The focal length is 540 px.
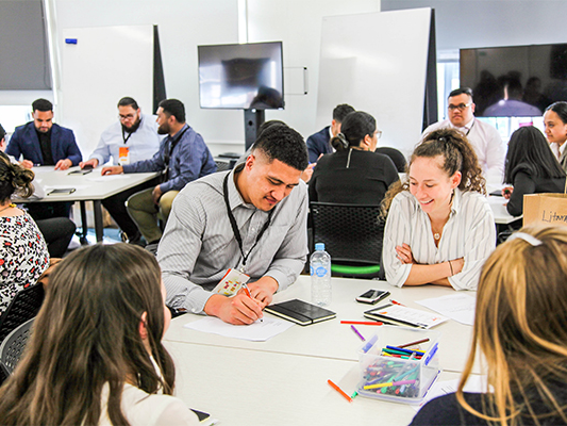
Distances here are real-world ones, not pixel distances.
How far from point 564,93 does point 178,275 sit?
5786 mm

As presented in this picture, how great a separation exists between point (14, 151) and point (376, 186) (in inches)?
162

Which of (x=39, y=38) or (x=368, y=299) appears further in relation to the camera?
(x=39, y=38)

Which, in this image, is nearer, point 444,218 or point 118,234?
point 444,218

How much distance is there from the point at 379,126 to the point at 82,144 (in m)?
3.76

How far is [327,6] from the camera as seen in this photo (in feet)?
21.5

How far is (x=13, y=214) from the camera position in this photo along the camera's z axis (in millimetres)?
2232

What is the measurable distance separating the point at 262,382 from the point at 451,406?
2.30 feet

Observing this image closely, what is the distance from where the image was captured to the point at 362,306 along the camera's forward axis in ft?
6.78

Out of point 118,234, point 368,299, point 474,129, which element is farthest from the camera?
point 118,234

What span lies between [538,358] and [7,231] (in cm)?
193

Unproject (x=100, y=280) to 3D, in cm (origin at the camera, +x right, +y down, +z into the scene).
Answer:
(-35, 13, 104)

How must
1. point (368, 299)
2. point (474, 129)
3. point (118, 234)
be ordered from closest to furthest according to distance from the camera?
point (368, 299) < point (474, 129) < point (118, 234)

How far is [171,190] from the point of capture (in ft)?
17.0

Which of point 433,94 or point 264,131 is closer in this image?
point 264,131

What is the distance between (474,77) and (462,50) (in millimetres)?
362

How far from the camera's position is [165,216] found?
16.8 ft

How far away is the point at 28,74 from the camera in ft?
23.7

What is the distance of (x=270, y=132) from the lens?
2.13 metres

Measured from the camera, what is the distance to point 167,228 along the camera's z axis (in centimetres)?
220

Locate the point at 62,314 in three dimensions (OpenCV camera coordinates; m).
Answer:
(-0.41, 0.19, 1.02)

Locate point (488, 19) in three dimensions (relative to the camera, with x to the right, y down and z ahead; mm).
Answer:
(2648, -2490, 7004)

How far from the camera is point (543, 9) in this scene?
6.77m
